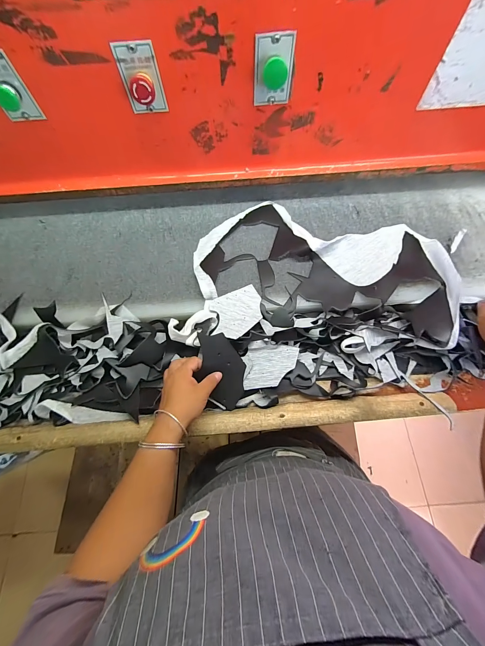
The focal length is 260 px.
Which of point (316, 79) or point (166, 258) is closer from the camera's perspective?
point (316, 79)

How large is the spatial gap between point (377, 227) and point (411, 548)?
593mm

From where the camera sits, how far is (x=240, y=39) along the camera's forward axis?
1.245 feet

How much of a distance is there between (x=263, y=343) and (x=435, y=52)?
54.8 cm

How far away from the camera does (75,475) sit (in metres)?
1.20

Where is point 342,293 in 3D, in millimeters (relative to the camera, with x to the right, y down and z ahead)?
(204, -60, 531)

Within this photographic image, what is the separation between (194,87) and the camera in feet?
1.42

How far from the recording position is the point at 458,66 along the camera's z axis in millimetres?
430

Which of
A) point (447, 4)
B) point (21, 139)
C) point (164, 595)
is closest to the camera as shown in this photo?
point (164, 595)

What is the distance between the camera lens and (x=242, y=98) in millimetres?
450

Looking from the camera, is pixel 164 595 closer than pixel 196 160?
Yes

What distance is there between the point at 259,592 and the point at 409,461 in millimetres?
1509

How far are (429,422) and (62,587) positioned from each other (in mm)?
1554

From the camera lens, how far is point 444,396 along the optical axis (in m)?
0.45

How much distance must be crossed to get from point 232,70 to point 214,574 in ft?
2.05

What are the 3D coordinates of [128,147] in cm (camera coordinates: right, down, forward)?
(-22.6, -35.0, 51.5)

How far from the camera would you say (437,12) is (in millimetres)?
369

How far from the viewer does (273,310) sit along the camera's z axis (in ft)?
1.72

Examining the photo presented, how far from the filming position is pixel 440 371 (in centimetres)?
47.4

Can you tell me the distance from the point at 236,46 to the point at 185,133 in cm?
15.4

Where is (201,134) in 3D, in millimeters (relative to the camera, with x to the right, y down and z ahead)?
(-79, -362, 496)

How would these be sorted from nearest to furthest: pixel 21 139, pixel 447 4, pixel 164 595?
pixel 164 595, pixel 447 4, pixel 21 139
